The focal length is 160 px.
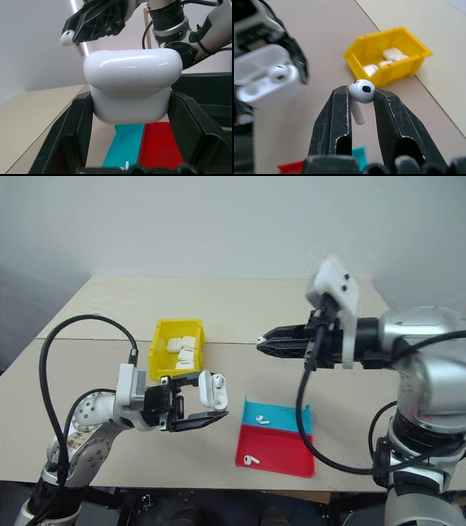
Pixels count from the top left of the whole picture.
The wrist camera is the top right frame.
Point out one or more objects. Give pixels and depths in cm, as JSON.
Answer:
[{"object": "open case", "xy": [261, 81], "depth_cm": 13.9}]

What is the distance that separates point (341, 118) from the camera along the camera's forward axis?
6.4 centimetres

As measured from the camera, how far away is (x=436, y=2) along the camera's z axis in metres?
0.688

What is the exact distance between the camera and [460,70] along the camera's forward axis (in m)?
0.440

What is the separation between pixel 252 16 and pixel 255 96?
0.290 ft

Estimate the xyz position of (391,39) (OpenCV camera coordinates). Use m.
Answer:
(0.108, -0.122, 0.417)

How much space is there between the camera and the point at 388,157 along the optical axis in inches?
2.66

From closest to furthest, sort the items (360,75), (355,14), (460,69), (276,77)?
(276,77), (360,75), (460,69), (355,14)

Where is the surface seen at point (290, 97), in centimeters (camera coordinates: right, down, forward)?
(-5.5, 0.9, 15.0)

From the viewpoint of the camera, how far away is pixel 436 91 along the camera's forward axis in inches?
15.28

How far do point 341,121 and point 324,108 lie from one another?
1.2 cm

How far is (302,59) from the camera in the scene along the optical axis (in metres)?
0.178

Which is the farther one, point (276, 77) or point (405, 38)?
point (405, 38)

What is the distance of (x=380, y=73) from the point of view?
1.054 ft

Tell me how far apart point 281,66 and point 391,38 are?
13.31 inches

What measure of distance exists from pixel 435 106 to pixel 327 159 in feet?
1.222

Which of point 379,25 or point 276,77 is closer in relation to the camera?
point 276,77

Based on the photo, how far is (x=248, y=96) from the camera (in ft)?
0.434
